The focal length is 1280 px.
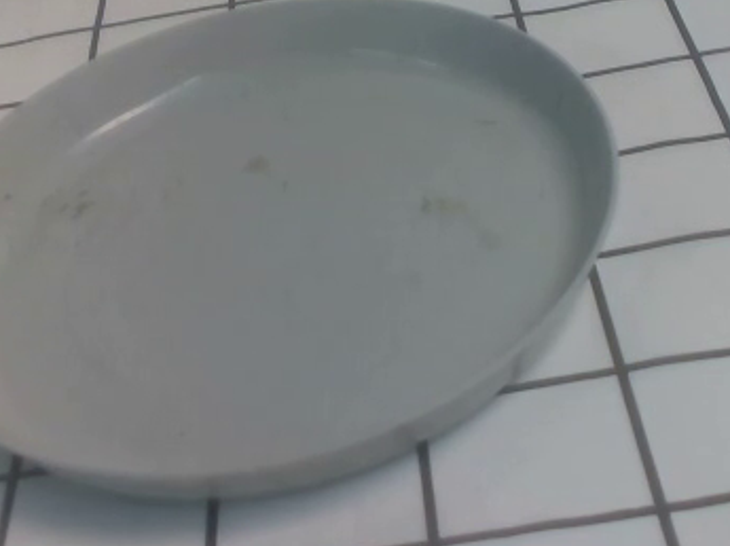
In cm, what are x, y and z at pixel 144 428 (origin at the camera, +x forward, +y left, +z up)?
(31.0, 5.2, -3.7)

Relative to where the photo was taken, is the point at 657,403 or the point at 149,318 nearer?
the point at 657,403

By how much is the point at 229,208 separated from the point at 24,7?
16.5cm

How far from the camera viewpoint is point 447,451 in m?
0.292

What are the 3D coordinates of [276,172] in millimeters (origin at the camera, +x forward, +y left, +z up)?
(378, 26, 30)

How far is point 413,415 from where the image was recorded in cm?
28.0

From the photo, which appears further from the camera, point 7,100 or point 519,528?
point 7,100

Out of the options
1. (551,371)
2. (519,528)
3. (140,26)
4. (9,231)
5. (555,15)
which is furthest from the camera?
(140,26)

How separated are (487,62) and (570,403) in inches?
5.23

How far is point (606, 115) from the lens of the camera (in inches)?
13.67

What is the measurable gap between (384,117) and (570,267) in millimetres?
93

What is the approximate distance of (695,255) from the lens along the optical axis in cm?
32.5

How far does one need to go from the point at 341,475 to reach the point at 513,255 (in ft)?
0.258

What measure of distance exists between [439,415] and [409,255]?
6.6 centimetres

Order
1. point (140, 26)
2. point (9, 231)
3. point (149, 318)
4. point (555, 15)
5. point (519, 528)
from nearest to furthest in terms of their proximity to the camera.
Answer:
1. point (519, 528)
2. point (149, 318)
3. point (9, 231)
4. point (555, 15)
5. point (140, 26)

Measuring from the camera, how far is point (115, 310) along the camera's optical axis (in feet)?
1.129

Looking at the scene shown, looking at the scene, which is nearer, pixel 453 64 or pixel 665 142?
pixel 665 142

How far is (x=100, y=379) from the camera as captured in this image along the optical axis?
1.067 feet

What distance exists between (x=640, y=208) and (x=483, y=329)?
61 mm

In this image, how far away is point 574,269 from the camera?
320 millimetres

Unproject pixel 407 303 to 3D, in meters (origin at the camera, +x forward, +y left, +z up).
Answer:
(0.326, -0.011, -0.008)

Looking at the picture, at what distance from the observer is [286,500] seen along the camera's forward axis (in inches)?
11.40

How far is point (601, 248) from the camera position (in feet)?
1.094
